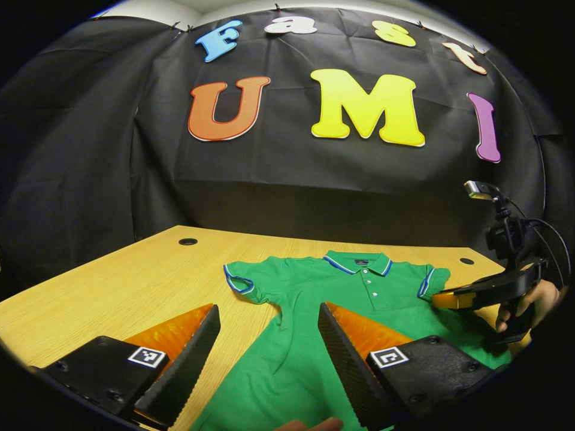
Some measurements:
The distance between the lens and the spot at (151, 231) is 24.4 inches.
Between the spot at (303, 249) and the spot at (151, 231), the distance is 23.3 inches.
The z-distance from the camera to the spot at (382, 301) is 10.5 inches.
